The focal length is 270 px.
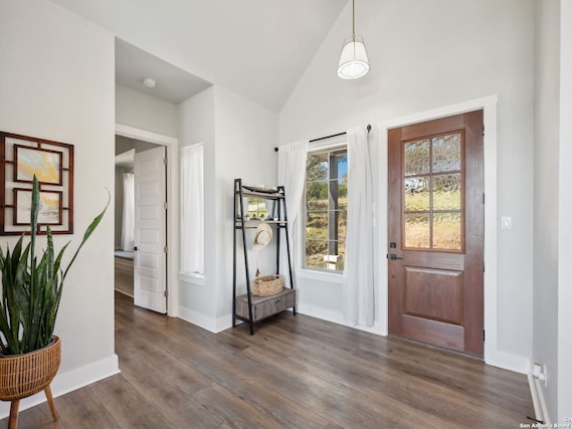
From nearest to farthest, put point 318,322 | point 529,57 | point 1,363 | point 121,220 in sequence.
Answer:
point 1,363
point 529,57
point 318,322
point 121,220

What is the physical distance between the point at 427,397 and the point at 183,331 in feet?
7.94

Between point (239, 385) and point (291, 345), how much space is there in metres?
0.76

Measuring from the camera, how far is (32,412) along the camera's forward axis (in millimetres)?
1723

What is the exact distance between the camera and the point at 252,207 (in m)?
3.45

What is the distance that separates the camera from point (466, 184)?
2414 millimetres

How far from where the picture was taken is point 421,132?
8.65ft

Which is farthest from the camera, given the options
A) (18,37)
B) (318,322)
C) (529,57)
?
(318,322)

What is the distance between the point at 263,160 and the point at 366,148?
135cm

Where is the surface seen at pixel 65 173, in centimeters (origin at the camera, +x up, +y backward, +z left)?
(30, -196, 161)

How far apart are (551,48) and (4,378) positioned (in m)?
3.44

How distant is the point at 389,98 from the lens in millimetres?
2833

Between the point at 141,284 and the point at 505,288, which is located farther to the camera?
the point at 141,284

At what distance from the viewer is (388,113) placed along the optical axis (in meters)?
2.83

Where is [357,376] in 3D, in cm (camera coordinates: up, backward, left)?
(-128, -213, -56)

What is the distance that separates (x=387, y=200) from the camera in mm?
2825

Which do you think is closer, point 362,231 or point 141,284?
point 362,231

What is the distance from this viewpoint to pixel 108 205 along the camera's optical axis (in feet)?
6.96

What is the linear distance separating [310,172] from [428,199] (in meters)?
1.50

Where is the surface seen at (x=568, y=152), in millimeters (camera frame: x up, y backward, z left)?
(301, -1308, -1363)

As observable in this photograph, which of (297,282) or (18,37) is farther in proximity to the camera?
(297,282)

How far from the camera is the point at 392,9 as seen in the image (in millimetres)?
2819

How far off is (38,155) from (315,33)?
3000mm
